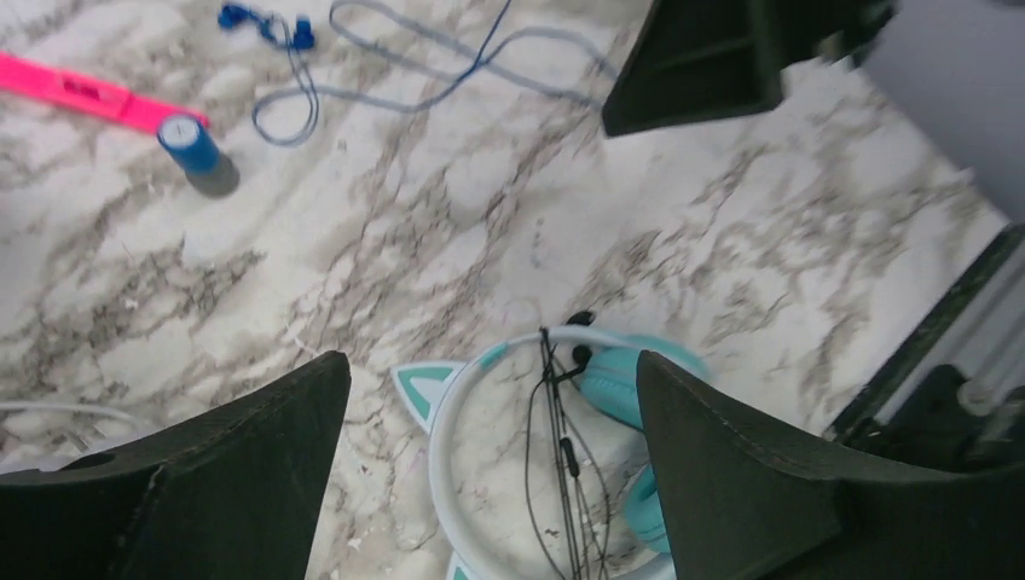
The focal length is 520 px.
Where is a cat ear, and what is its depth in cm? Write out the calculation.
Location: (421, 380)
Edge pixels: (392, 369), (442, 396)
Span in pixels = √((442 - 392)² + (396 - 369)²) = 57 px
Physical span ≈ 3.8 cm
Depth = focal length × physical span / span in pixels = 520 × 3.8 / 57 = 34.7 cm
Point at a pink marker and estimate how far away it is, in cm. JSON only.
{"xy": [54, 85], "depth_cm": 37.5}
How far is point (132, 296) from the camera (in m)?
0.357
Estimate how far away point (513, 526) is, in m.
0.359
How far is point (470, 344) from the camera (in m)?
0.386
